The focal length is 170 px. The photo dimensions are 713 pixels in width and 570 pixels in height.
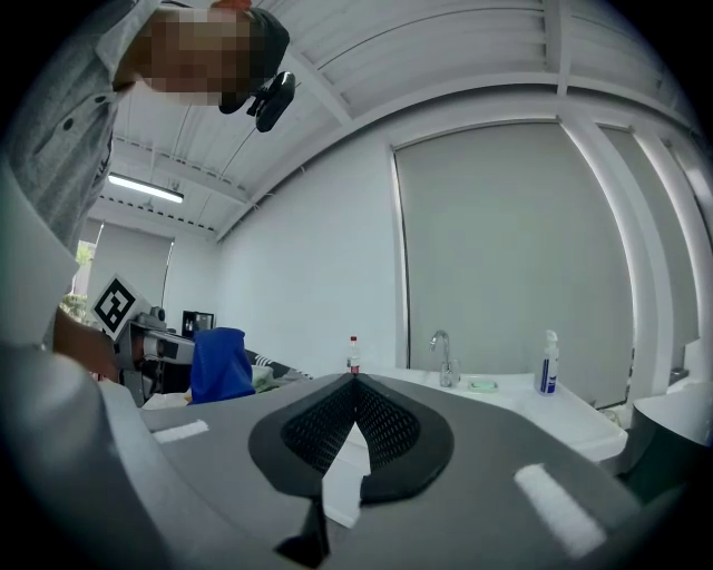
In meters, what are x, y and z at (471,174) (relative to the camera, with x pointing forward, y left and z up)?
(0.897, -0.797, 0.793)

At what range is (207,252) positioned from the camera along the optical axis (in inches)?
115.44

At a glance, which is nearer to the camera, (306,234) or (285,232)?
(306,234)

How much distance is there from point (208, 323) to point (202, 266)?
4.122ft

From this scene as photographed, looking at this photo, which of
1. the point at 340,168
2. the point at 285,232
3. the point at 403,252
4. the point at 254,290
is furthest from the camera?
the point at 254,290

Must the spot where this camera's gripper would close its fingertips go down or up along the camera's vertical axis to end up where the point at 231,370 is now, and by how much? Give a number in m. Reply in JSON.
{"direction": "down", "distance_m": 0.047}

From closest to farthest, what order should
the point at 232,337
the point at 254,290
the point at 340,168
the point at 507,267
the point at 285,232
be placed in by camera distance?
the point at 232,337 < the point at 507,267 < the point at 340,168 < the point at 285,232 < the point at 254,290

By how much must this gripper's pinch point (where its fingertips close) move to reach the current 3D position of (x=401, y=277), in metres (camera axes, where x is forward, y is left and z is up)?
(0.916, -0.286, 0.119)

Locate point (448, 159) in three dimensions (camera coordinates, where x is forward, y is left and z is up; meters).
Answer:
(0.993, -0.692, 0.974)

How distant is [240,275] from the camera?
2207 mm

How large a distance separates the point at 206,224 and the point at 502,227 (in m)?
4.605

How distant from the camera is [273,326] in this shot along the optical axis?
1.531 metres

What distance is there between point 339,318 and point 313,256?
0.572m

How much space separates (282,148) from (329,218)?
1161mm

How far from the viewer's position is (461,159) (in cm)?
93.8

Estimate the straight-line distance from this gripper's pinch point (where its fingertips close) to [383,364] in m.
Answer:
0.882

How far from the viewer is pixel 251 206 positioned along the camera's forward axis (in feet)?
7.129

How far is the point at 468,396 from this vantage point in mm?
521

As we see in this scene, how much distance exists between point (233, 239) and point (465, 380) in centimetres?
371.8

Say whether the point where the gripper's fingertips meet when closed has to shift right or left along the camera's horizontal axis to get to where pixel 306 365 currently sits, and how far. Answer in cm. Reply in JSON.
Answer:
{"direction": "left", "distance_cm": 37.9}

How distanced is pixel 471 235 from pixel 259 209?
2685 mm

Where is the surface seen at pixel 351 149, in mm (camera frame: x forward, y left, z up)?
(1315, 49, 1305)

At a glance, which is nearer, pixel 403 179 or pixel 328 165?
pixel 403 179

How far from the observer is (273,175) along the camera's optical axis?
1.841m

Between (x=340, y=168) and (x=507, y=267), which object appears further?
(x=340, y=168)

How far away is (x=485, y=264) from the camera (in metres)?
0.825

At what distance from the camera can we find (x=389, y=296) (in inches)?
36.87
